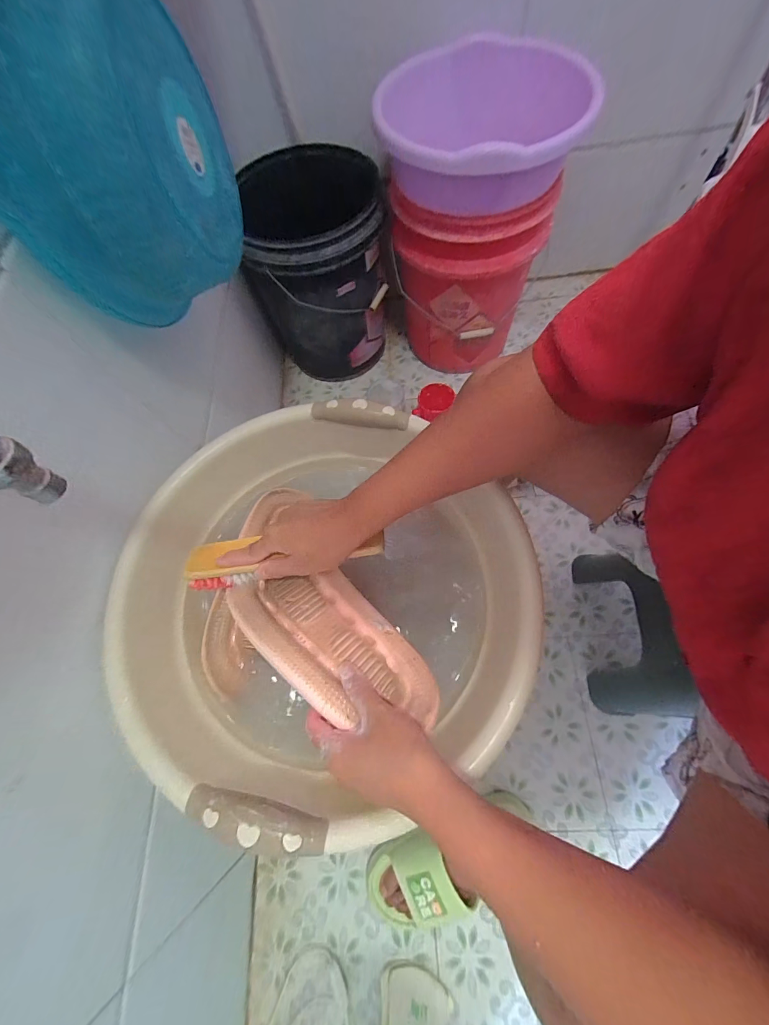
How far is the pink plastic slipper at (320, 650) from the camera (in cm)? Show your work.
Opposite edges: (280, 580), (428, 731)
Real size parallel to the image plane ≈ 20.1 cm
Size in the image = √((428 − 280)² + (731 − 580)²) = 211 px
Focal length ≈ 360 px
Distance from the camera = focal length × real size ÷ size in the image = 360 × 20.1 ÷ 211 = 34.3 cm
